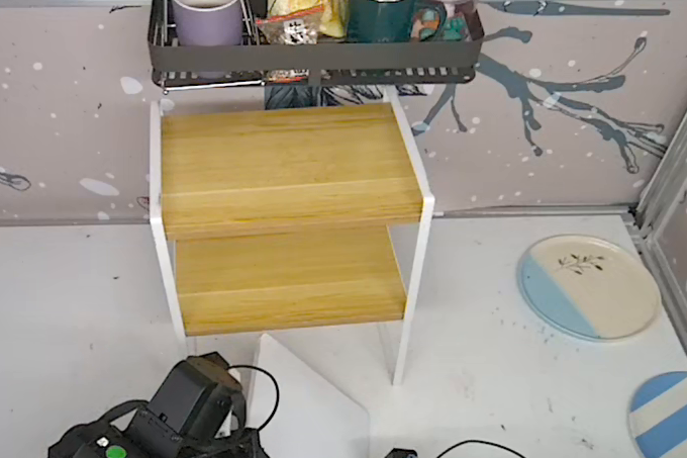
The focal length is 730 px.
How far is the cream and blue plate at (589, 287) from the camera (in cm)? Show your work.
True size ≈ 22.5 cm
Edge pixels: (520, 287), (658, 287)
Size in pixels = 658 - 520 = 138 px
Depth = focal length × true size / size in pixels = 730 × 22.5 / 138 = 119.0 cm
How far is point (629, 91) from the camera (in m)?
1.124
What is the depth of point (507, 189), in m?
1.269
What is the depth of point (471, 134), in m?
1.197
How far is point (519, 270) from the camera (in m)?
1.157
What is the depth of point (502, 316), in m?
1.111
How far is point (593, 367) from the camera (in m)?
1.059
